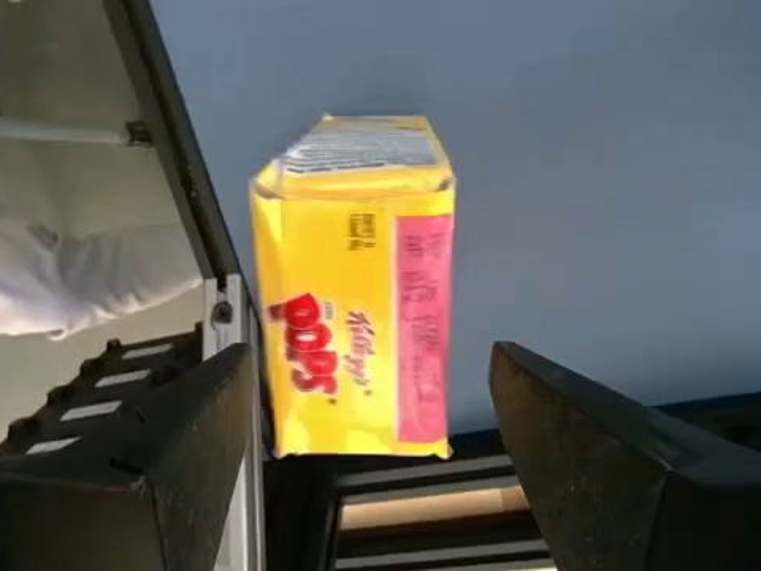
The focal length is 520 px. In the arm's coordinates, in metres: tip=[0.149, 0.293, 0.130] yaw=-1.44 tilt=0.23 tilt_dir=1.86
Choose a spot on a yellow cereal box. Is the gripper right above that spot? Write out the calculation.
Yellow cereal box: at (354, 286)
Where the gripper would land: (384, 363)
Error right in the image ≈ -0.007 m
Error up in the image ≈ 0.018 m
Image right, in the arm's axes = (cos(yaw), sin(yaw)) = (cos(-1.44), sin(-1.44)) = (0.130, -0.991)
Image up, in the arm's axes = (-sin(yaw), cos(yaw)) = (0.991, 0.130)
Move = error right × image right + error up × image up = -0.007 × (0.130, -0.991) + 0.018 × (0.991, 0.130) = (0.017, 0.009) m
Target = tip + move = (0.149, 0.293) + (0.017, 0.009) = (0.166, 0.302) m
Length of the move = √(0.017² + 0.009²) = 0.019 m
Lined up (within 0.02 m)? 0.019 < 0.02, so yes
